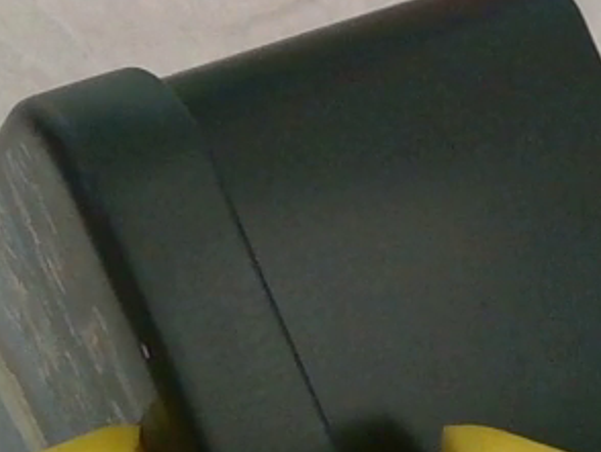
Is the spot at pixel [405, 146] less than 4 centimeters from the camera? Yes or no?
no
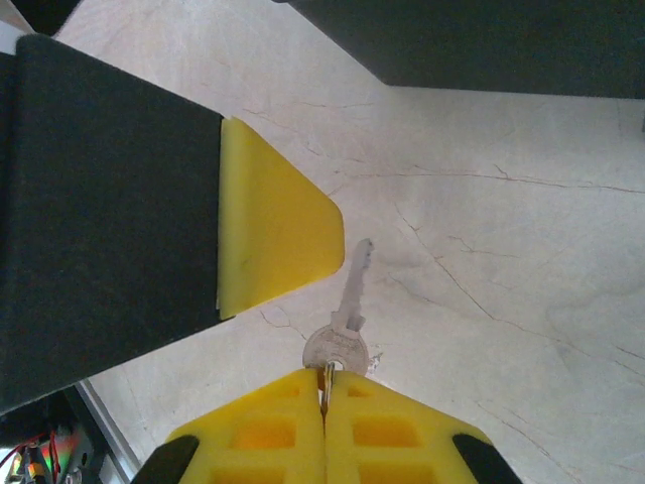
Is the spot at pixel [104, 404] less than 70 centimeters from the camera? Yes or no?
yes
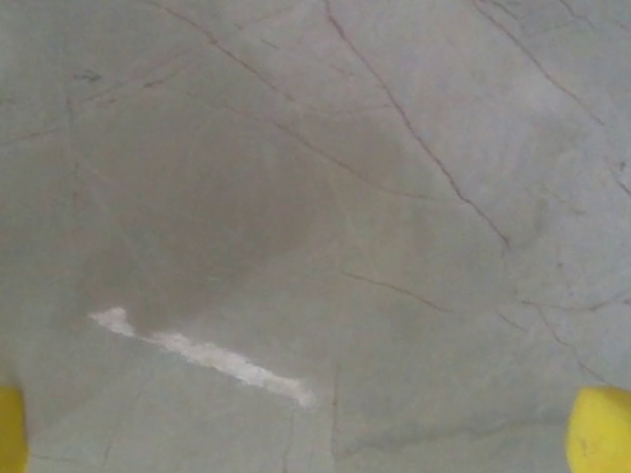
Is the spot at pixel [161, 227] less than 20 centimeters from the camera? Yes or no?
yes
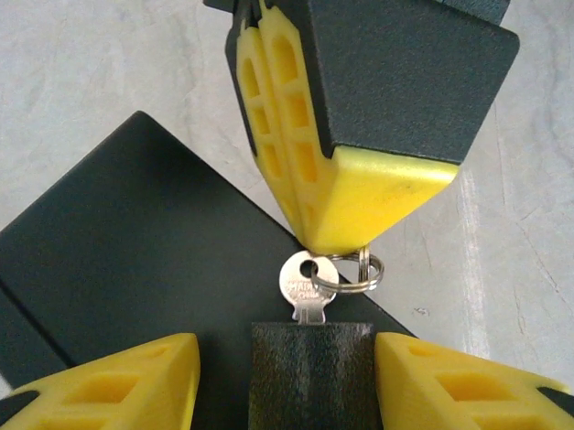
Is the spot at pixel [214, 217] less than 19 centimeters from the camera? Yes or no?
yes
